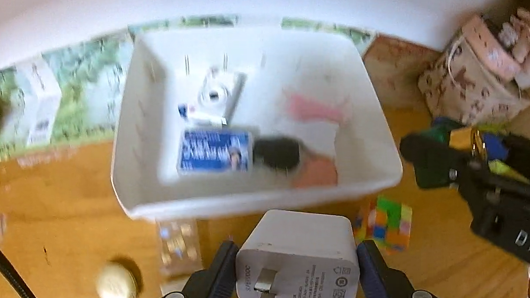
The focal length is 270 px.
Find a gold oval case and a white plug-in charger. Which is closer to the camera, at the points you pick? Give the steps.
Gold oval case: at (116, 281), depth: about 23.1 cm
White plug-in charger: at (300, 257), depth: about 9.3 cm
Compare the depths: 9.3 < 23.1
Closer to the camera: white plug-in charger
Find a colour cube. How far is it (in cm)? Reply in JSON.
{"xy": [387, 227], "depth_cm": 30.0}
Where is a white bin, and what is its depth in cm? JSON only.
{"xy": [252, 203], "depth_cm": 26.1}
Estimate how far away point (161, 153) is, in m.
0.313
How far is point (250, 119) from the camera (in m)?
0.364
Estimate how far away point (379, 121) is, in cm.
32.3
